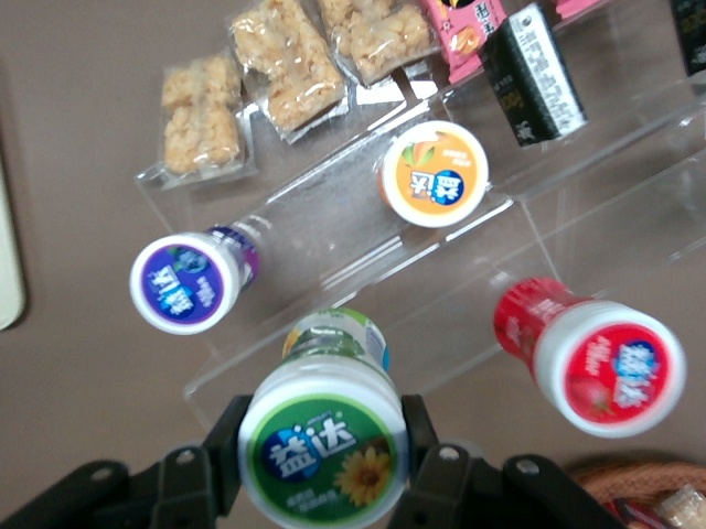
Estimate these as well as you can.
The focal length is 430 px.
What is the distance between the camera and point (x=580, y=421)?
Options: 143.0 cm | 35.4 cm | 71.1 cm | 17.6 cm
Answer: 17.6 cm
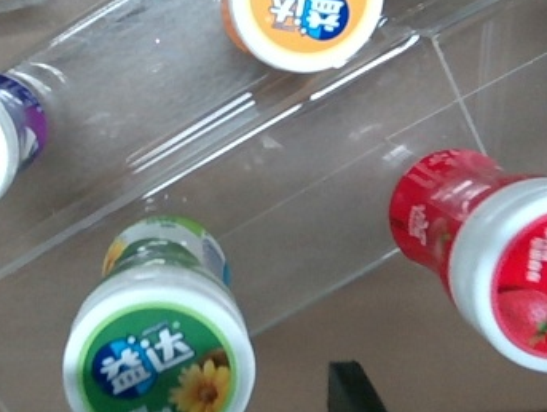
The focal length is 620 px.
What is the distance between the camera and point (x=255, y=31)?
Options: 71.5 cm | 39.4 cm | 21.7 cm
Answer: 21.7 cm
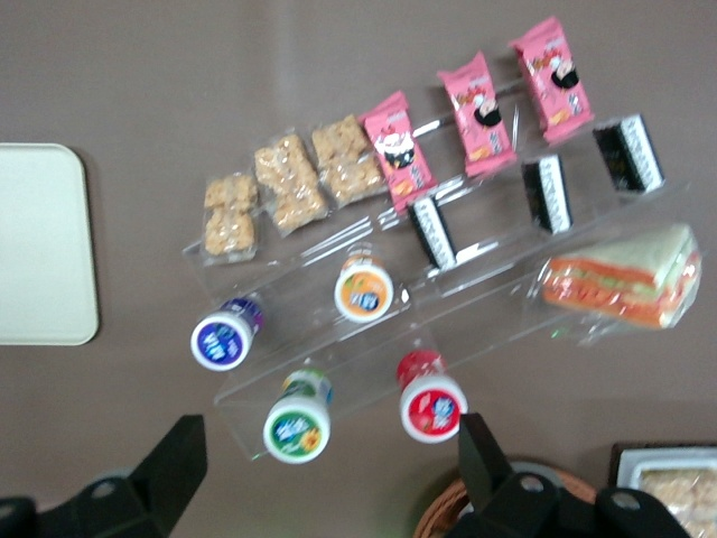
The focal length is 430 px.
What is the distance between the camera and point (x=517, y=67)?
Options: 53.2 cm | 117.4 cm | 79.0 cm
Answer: 53.2 cm
